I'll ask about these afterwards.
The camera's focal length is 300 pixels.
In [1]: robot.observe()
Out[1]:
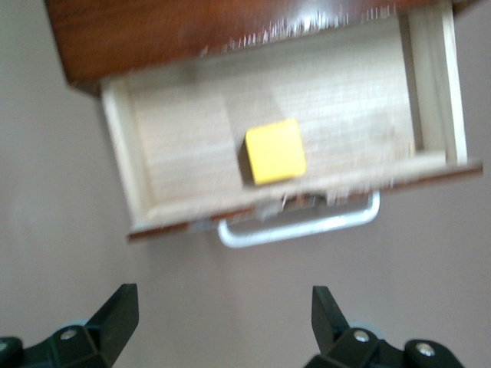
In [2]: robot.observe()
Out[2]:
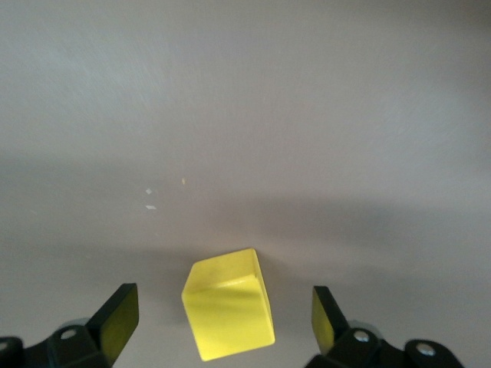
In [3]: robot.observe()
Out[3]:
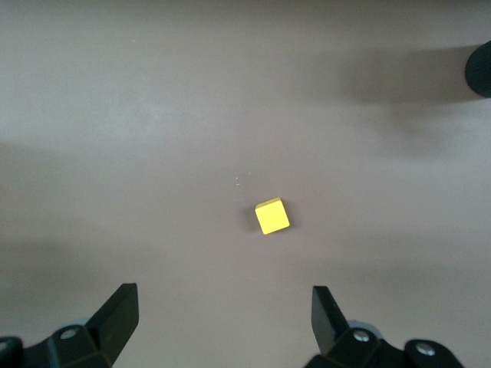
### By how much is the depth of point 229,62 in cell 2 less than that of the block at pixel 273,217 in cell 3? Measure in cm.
32.4 centimetres

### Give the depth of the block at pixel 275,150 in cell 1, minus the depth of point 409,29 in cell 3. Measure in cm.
-25.5 centimetres

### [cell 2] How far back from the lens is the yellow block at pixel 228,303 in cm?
17.9 centimetres

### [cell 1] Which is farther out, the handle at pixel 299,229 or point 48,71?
point 48,71

